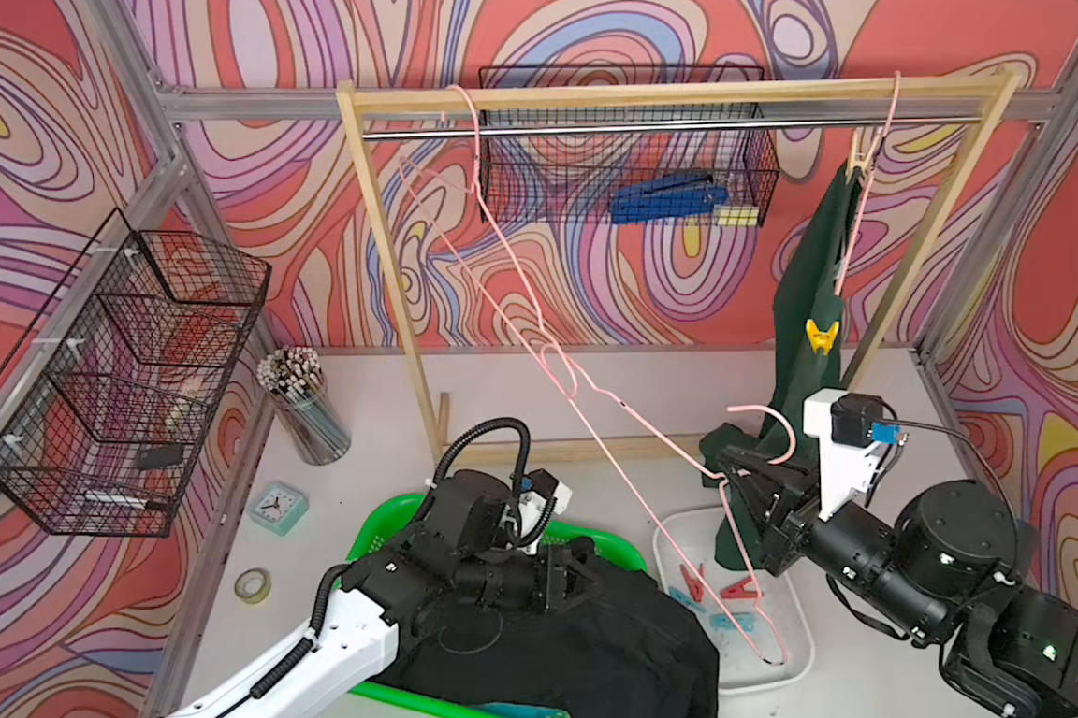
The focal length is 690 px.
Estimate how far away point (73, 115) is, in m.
0.779
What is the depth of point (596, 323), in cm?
123.4
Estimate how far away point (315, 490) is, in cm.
106.0
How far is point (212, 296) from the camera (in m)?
1.021
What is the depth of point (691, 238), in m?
1.109
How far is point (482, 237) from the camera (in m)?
1.096
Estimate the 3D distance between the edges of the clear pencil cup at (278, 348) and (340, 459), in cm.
19.9
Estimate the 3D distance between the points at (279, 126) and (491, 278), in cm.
37.6
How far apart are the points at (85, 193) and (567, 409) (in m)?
0.616
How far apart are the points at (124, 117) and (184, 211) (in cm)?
15.6
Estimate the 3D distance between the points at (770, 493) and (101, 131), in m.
0.870
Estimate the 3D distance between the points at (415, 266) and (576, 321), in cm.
29.4
